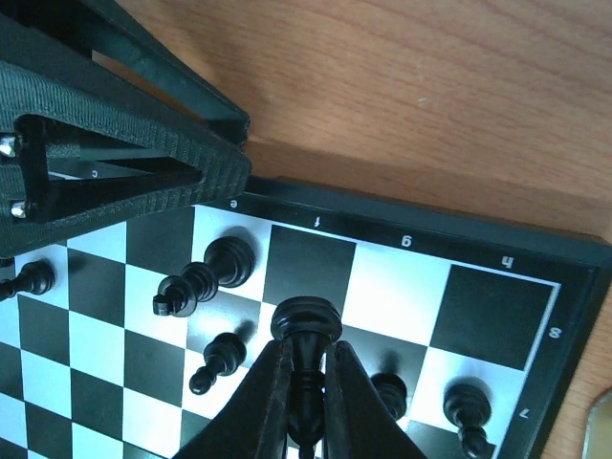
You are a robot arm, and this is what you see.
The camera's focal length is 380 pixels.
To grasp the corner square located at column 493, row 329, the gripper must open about 3.1 cm.
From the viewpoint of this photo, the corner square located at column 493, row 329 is 12.4 cm away.
